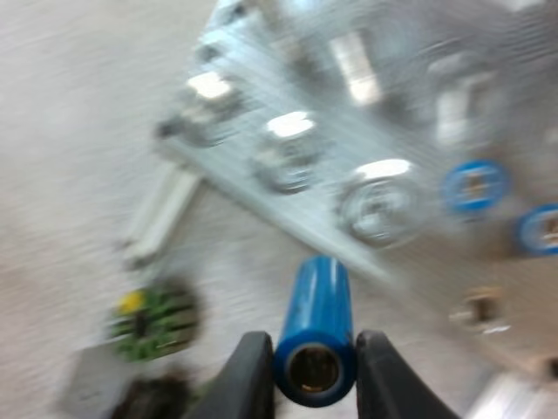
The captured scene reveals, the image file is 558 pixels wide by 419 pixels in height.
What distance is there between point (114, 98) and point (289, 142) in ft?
0.516

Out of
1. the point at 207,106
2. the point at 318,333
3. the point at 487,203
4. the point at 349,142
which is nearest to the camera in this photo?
the point at 318,333

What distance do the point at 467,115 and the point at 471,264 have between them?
6.8 cm

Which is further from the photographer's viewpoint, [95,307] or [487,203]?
[95,307]

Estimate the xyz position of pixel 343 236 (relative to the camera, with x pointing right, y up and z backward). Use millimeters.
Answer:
(28, -9, -255)

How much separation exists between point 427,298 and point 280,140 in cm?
10.6

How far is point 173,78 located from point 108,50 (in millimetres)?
56

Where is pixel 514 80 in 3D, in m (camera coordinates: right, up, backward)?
(0.101, 0.061, -0.237)

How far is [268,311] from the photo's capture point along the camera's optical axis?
316mm

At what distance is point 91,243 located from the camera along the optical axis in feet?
1.170

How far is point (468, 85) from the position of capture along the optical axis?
0.797 feet

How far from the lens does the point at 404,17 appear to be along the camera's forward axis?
0.254 metres

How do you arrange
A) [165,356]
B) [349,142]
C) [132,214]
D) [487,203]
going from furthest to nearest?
[132,214], [165,356], [349,142], [487,203]

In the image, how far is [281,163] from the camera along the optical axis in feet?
0.880

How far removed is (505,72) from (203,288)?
8.08 inches

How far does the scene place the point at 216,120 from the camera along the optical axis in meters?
0.279

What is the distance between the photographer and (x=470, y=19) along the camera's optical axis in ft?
0.804

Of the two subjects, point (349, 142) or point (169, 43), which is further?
point (169, 43)

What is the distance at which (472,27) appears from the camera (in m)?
0.245

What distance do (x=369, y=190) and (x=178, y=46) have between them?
0.584 ft

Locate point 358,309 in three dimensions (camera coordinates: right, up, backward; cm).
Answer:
(4.1, -5.2, -30.1)

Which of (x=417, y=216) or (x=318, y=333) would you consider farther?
(x=417, y=216)

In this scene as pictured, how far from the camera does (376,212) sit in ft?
0.825
